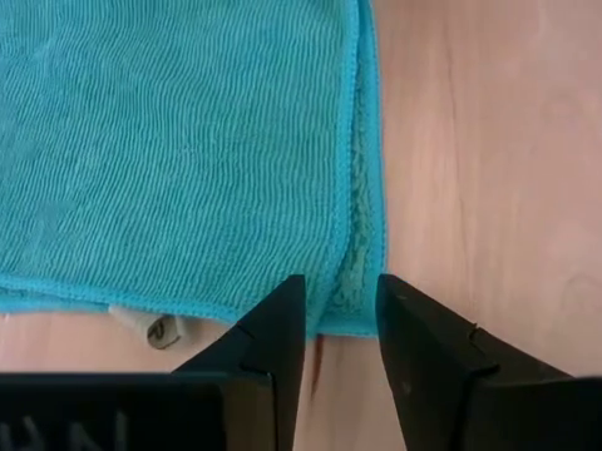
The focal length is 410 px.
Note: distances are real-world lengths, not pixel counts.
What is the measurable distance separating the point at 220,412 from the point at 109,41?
0.18 m

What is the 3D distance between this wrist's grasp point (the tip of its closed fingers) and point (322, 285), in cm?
1.1

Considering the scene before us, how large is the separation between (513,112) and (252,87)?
88 millimetres

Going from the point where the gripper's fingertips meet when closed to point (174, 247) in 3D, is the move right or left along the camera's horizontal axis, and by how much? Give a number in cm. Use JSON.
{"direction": "left", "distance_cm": 5.2}

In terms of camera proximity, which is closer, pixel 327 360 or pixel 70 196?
pixel 327 360

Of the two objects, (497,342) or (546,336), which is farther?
(546,336)

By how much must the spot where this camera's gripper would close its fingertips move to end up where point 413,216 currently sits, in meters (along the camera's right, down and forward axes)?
(0.025, -0.023, 0.017)

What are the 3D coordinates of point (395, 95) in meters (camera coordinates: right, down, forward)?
(0.032, -0.044, 0.139)

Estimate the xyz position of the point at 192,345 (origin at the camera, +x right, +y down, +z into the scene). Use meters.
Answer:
(-0.034, 0.038, 0.128)

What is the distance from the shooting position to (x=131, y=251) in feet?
0.45

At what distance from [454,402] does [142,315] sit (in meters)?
0.10

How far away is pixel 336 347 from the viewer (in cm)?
11.9

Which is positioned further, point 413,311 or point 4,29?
point 4,29

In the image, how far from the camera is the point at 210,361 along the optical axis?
0.06 metres

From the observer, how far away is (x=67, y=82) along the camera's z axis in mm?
167

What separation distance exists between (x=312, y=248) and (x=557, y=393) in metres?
0.09

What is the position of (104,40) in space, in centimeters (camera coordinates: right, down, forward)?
(-8.1, -7.7, 16.8)

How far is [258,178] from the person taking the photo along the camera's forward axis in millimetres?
136

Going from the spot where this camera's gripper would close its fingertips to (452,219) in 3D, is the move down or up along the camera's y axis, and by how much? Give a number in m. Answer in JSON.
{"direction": "up", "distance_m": 0.022}

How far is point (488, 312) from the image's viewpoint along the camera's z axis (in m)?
0.11

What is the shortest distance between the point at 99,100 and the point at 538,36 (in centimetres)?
16.2

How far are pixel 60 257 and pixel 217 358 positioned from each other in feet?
0.35

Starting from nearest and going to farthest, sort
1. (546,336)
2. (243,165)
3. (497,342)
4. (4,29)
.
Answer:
(497,342) → (546,336) → (243,165) → (4,29)

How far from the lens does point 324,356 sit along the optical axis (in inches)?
4.69

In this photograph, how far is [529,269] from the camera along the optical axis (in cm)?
11.4

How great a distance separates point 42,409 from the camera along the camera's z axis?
0.113 feet

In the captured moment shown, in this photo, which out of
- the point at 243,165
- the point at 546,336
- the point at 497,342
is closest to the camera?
the point at 497,342
